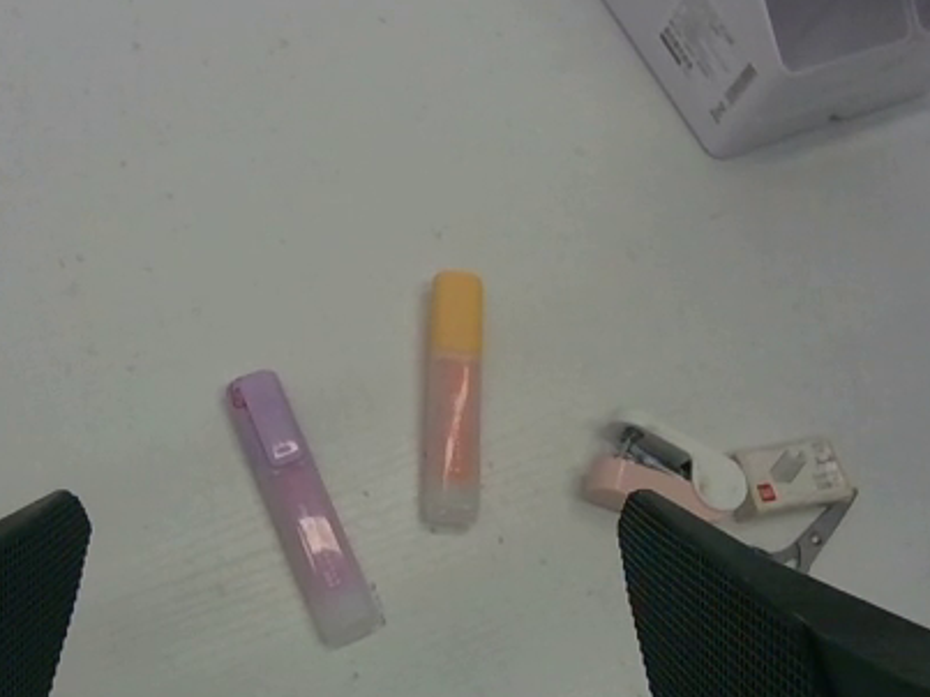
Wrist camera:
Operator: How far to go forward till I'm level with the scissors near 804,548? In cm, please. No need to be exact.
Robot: Roughly 15 centimetres
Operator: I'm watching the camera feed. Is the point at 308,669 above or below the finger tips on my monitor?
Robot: Below
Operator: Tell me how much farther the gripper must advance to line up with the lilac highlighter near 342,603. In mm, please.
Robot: Roughly 99 millimetres
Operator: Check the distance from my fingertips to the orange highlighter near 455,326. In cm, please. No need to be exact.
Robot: Roughly 27 centimetres
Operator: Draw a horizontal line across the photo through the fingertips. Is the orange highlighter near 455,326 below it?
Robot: No
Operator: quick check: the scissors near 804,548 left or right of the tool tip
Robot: Right
